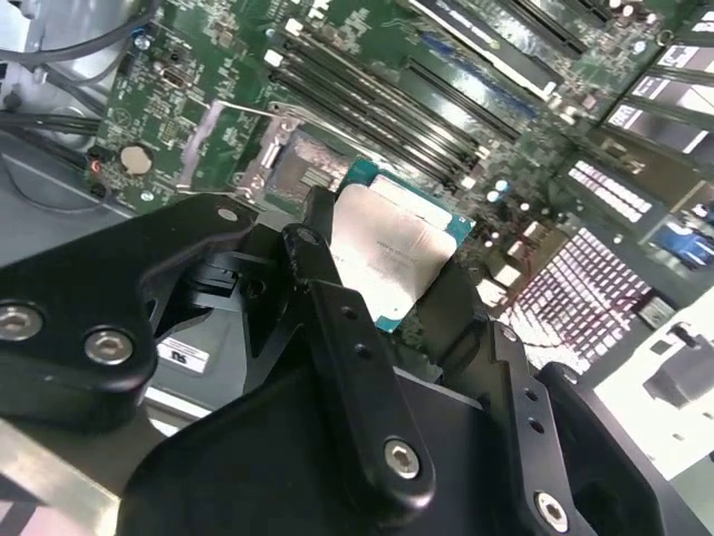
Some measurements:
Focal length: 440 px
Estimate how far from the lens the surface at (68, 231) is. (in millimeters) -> around 275 mm
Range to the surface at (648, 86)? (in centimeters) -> around 28.5 cm
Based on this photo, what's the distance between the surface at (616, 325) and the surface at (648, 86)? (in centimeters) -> around 16.7 cm
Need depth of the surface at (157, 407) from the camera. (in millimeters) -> around 216 mm
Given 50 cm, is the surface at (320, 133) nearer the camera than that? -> yes
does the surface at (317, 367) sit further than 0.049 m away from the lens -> yes
